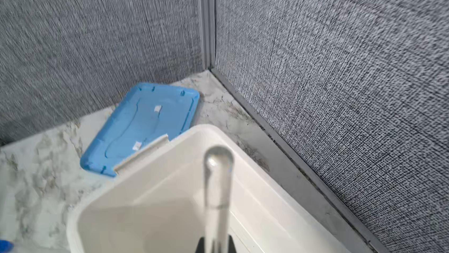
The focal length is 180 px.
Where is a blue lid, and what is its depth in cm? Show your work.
Pixel: (155, 111)
Opposite edges: (80, 160), (189, 88)
Apparent span = sqrt((189 - 80)^2 + (160 - 88)^2) = 131 px
Physical span: about 36.8 cm
Depth = focal length * physical span / apparent span = 180 * 36.8 / 131 = 50.6 cm
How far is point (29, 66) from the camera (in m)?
0.480
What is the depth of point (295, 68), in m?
0.405
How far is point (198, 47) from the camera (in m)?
0.682
